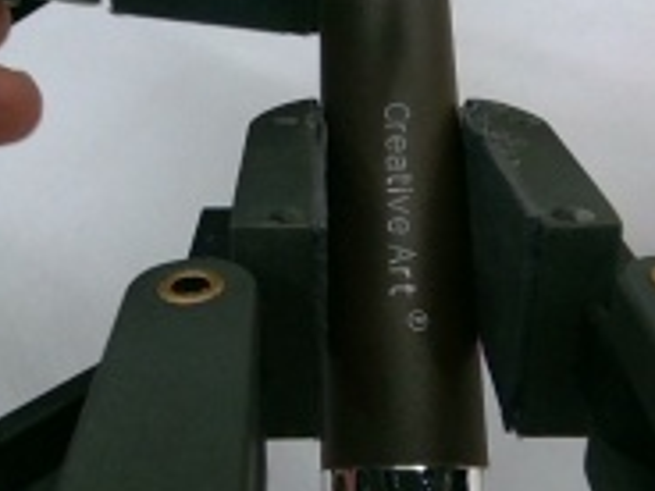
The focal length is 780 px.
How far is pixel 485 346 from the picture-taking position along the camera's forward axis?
0.09 metres

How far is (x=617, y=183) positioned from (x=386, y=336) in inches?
6.64

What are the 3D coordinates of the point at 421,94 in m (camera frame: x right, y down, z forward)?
(0.011, -0.018, 0.089)

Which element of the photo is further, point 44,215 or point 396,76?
point 44,215

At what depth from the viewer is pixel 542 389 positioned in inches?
3.20

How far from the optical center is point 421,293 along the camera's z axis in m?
0.09

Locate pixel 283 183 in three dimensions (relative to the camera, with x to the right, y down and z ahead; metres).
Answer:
(-0.004, -0.006, 0.077)

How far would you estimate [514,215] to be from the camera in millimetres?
76

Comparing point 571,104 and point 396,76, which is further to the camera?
point 571,104

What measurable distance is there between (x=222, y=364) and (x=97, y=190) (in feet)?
0.77

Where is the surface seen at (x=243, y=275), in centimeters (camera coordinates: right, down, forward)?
(-0.8, 0.3, 7.1)

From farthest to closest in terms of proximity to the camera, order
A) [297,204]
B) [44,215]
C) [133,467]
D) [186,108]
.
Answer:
[186,108] > [44,215] > [297,204] > [133,467]

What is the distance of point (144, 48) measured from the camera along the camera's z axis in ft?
1.11

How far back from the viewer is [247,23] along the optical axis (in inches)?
5.73

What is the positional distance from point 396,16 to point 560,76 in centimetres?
19.5

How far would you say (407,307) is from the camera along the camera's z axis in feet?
0.28

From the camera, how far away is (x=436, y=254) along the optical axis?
0.09 meters

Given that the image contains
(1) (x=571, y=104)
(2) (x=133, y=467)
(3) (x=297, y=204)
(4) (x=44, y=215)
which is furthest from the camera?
(4) (x=44, y=215)

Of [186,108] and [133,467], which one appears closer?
[133,467]

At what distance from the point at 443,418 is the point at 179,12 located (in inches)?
3.70

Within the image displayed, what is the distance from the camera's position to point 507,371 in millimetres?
83

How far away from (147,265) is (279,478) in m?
0.09
